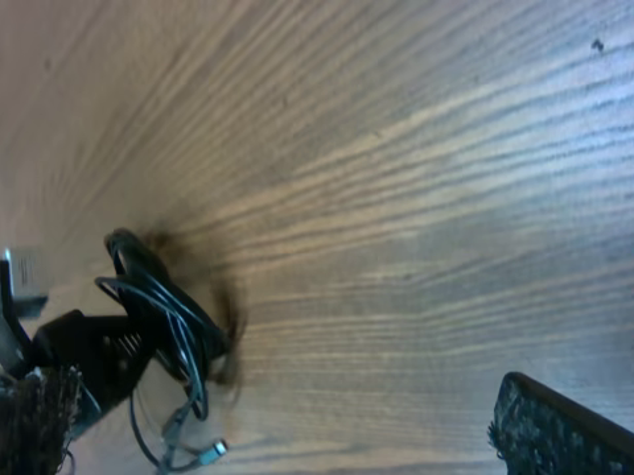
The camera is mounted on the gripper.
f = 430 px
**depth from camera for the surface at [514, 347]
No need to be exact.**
Close to 19 cm.

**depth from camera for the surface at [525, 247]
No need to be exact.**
Close to 18 cm.

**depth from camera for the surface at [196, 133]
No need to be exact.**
Close to 30 cm.

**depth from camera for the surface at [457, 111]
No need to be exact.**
Close to 19 cm.

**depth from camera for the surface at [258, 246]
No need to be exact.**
Close to 28 cm.

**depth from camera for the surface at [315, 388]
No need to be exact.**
Close to 27 cm.

